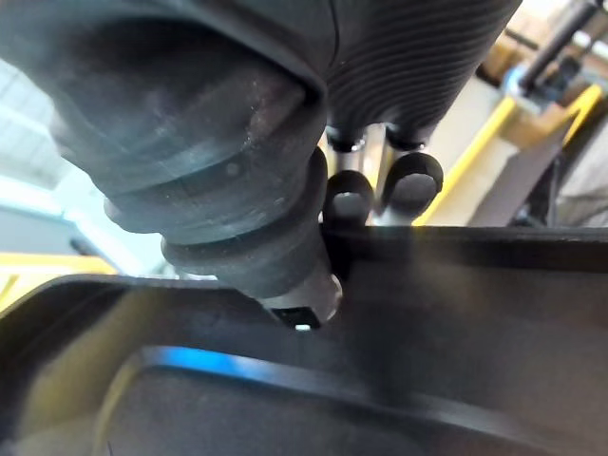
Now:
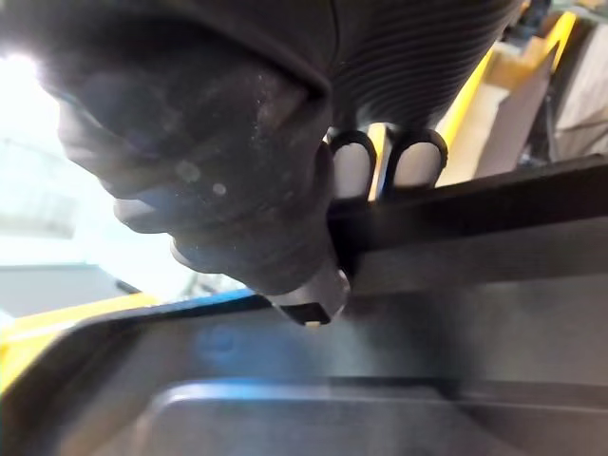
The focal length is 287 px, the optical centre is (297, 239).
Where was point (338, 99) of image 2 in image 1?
on the gripper
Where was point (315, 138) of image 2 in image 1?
on the gripper
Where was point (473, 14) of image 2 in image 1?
on the gripper
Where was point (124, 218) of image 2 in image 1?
on the gripper
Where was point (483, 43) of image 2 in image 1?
on the gripper
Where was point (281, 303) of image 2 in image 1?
on the gripper
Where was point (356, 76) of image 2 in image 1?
on the gripper
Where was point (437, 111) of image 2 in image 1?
on the gripper
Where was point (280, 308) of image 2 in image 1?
on the gripper
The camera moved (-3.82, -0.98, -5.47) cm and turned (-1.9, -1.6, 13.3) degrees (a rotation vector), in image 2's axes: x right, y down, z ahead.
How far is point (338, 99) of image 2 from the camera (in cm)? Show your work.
In image 1: it moves with the camera, so can't triangulate
Estimated depth ≈ 8.0 cm
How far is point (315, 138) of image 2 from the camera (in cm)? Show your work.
In image 1: it moves with the camera, so can't triangulate
Estimated depth ≈ 6.2 cm
